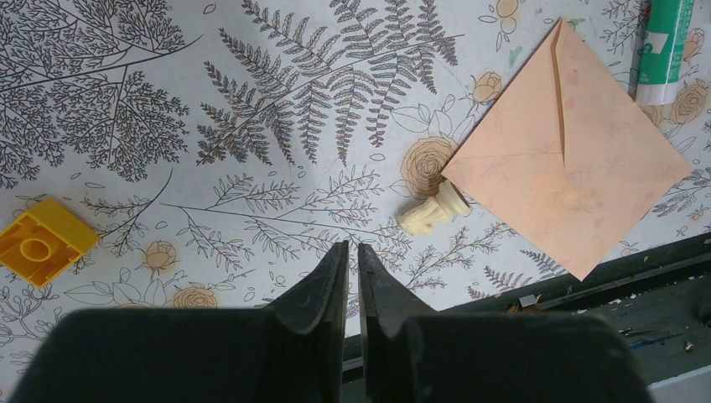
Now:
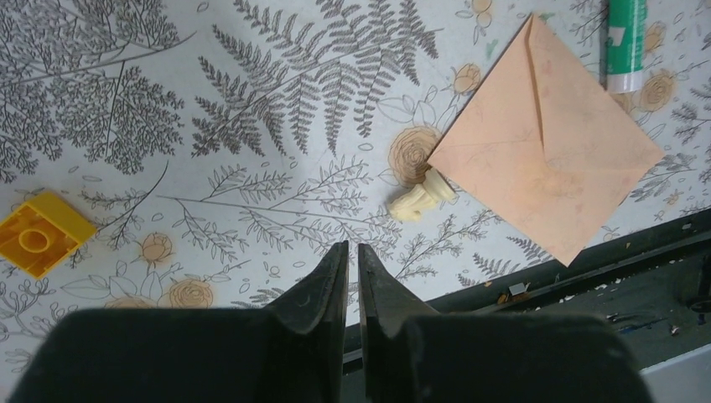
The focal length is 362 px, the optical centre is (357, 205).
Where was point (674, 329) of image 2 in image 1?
[688, 345]
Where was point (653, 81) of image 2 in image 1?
[686, 91]
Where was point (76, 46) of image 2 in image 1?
[77, 49]
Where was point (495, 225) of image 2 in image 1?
[509, 238]
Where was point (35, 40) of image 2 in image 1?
[34, 43]
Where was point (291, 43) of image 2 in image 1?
[302, 48]
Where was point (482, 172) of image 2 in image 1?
[498, 185]
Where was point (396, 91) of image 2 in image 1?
[411, 100]
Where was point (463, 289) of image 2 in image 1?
[472, 301]
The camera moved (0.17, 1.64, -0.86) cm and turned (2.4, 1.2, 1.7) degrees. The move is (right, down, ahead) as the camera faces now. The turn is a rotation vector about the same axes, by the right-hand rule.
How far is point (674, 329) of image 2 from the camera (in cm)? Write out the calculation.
Same point in image 1: (688, 345)
Lens distortion: small
Corrected for the turn = (688, 345) rotated by (-2.4, -1.2, -1.7) degrees = (684, 350)
Disparity in y = 350 - 329 = 21 px
Pixels from centre = 350 - 205 = 145 px
Depth = (focal length * move down - pixels from centre * move ahead) / disparity = (362 * 1.64 - 145 * (-0.86)) / 21 = (593.68 - (-124.7)) / 21 = 718.38 / 21 = 34.2 cm
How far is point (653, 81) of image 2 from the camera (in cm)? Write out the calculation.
Same point in image 1: (686, 91)
Lens distortion: small
Corrected for the turn = (686, 91) rotated by (-2.4, -1.2, -1.7) degrees = (665, 100)
Disparity in y = 100 - 81 = 19 px
Pixels from centre = 100 - 205 = -105 px
Depth = (focal length * move down - pixels from centre * move ahead) / disparity = (362 * 1.64 - (-105) * (-0.86)) / 19 = (593.68 - 90.3) / 19 = 503.38 / 19 = 26.5 cm
